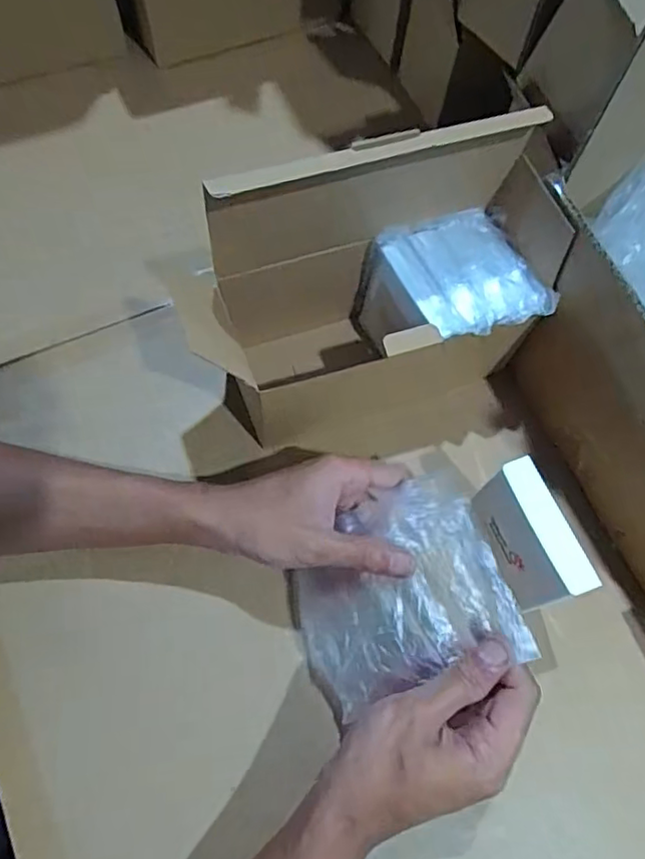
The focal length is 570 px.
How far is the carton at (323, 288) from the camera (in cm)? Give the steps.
Opposite edges: (213, 312), (574, 228)
True size ≈ 25.4 cm
Size in pixels = √((574 − 213)² + (312 − 228)²) = 371 px
Depth = focal length × true size ÷ size in pixels = 570 × 25.4 ÷ 371 = 39.0 cm
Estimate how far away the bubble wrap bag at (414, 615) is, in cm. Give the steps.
Opposite edges: (302, 645), (496, 562)
True size ≈ 12.8 cm
Size in pixels = √((496 − 302)² + (645 − 562)²) = 211 px
Depth = focal length × true size ÷ size in pixels = 570 × 12.8 ÷ 211 = 34.6 cm
